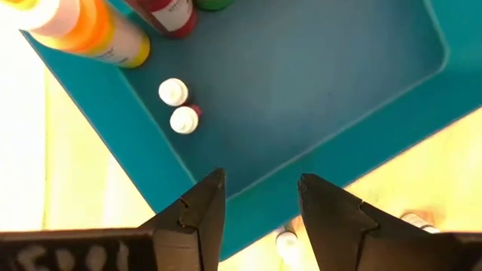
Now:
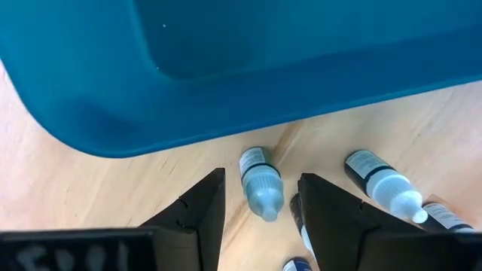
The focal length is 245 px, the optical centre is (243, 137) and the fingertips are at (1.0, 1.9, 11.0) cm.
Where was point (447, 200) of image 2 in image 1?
[420, 210]
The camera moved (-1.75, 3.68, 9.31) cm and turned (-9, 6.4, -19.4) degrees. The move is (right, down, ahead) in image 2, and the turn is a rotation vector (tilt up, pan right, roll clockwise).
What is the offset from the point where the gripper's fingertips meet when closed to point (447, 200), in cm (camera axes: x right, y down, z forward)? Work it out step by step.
Same point in image 1: (420, 210)
Lens distortion: small
Corrected for the turn = (420, 210) rotated by (9, -6.4, 19.4) degrees = (351, 211)
Disparity in x = 351 − 447 = -96 px
Pixels from centre = 351 − 243 = 108 px
Depth = (focal length × move right − pixels from centre × move ahead) ÷ disparity = (245 × (-1.75) − 108 × 9.31) ÷ (-96) = (-428.75 − 1005.48) ÷ (-96) = -1434.23 ÷ (-96) = 14.9 cm
Right of the camera ≈ 12.6 cm
Down from the camera ≈ 3.9 cm
Offset = (right, down, depth) − fingertips = (12.6, 3.9, 14.9) − (1.0, 1.9, 11.0) = (11.6, 2.0, 3.9) cm
Between the fingers? no
